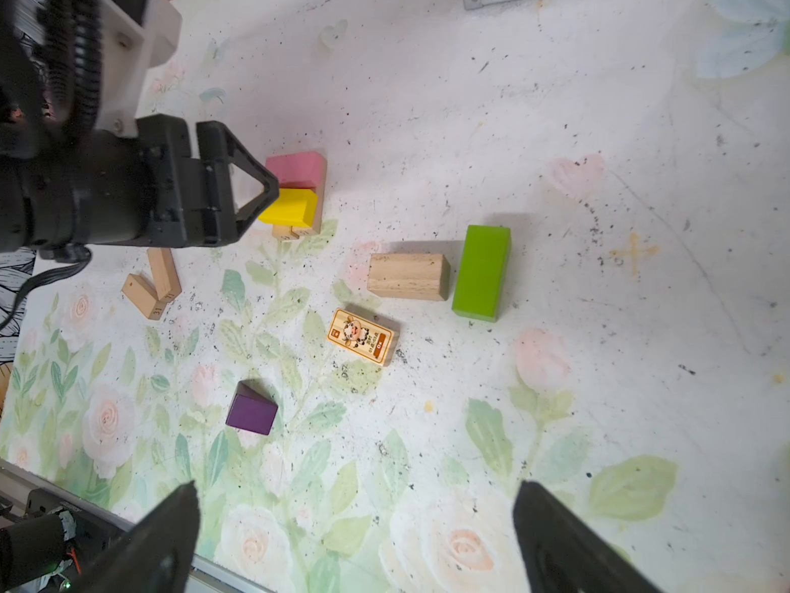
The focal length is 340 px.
The lime-green block located at <481, 273> is on the left or the right of the end effector? Right.
The short tan block located at <409, 275> is on the left or the right of the end effector? Right.
The tower is on the left or the right of the end effector? Left.
The dark purple house-shaped block located at <251, 412> is on the left or the right of the end effector? Left.
Estimate the straight-line distance from the gripper tips to the small picture block located at <359, 336>. No need to be exact. 20 centimeters from the fingertips.
How much more must the gripper move forward for its fingers to be level with the dark purple house-shaped block located at <251, 412>? No need to be exact. Close to 19 centimeters.
For this image, determine the depth of the lime-green block located at <481, 273>. No need to be exact. That's 24 centimeters.
